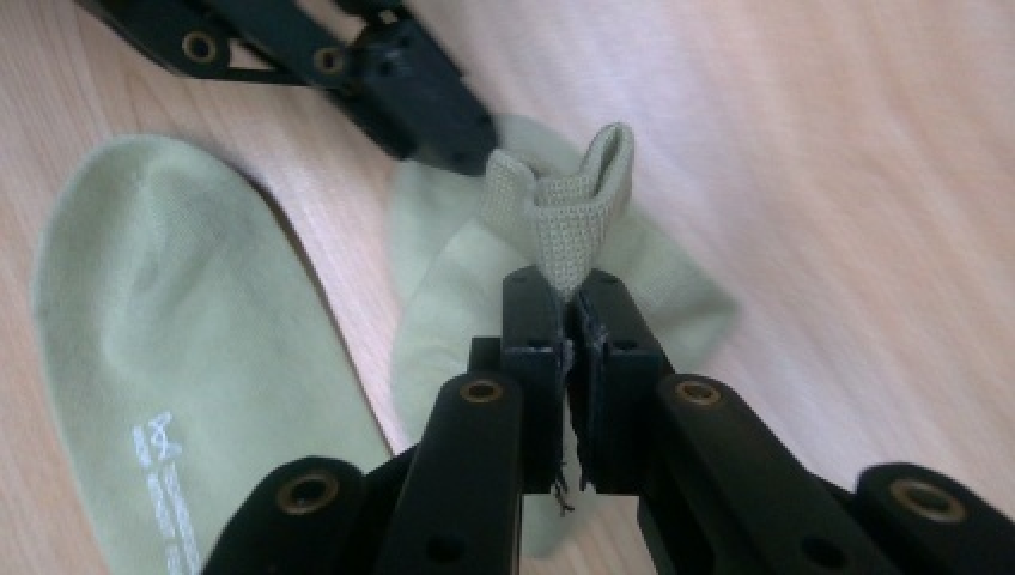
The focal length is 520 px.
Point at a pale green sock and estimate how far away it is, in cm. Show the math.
Position in the image: (207, 391)
Opposite edges: (52, 401), (311, 287)
Size in the image = √((311 - 52)² + (401 - 287)²) = 283 px
Physical size ≈ 7.9 cm
Depth = focal length · physical size / size in the image = 520 · 7.9 / 283 = 14.5 cm
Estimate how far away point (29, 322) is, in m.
0.15
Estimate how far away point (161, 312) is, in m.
0.14
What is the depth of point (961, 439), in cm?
14.2
